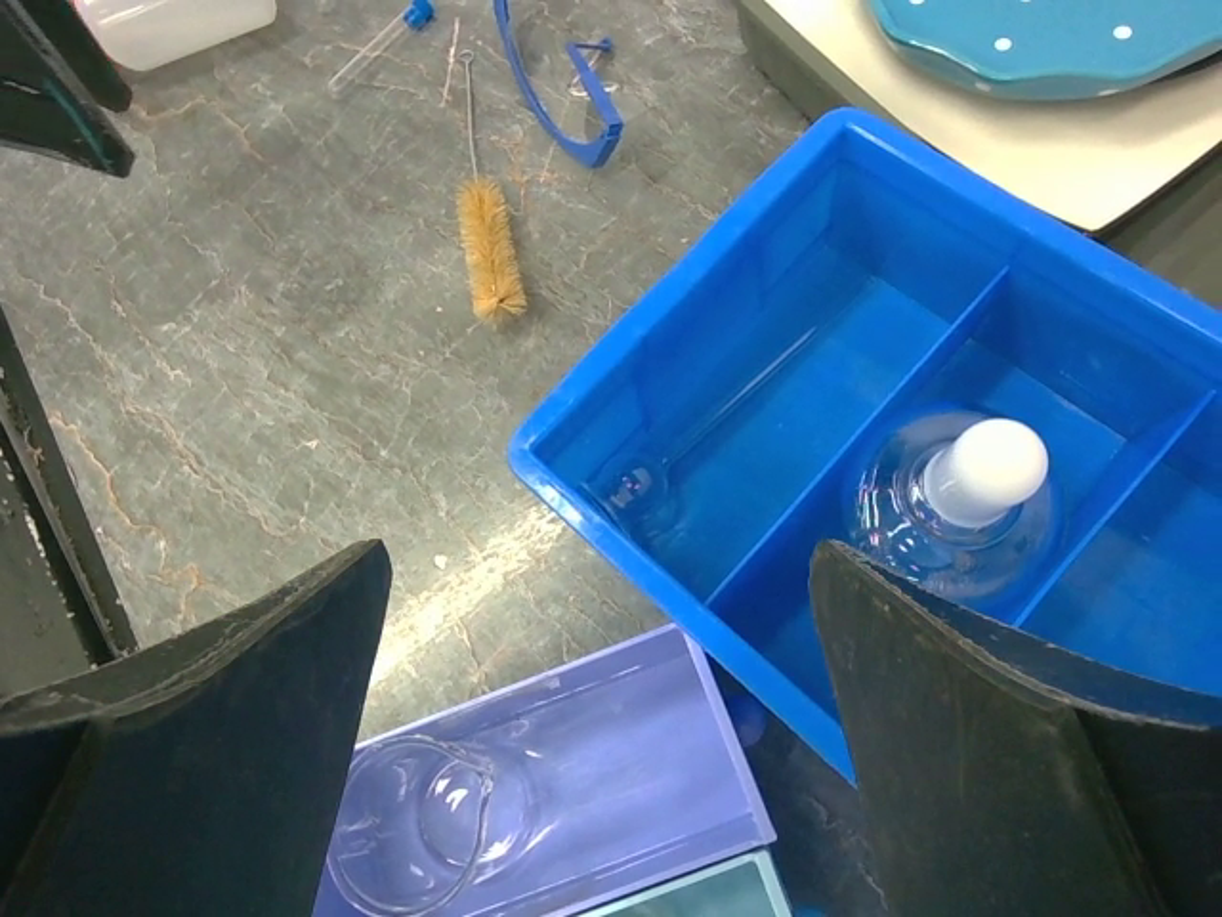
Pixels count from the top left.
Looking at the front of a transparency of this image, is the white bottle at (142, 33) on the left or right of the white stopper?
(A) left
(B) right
A
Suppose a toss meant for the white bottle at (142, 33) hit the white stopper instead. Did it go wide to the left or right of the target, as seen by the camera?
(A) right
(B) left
A
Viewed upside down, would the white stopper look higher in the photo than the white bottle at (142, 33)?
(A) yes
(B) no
A
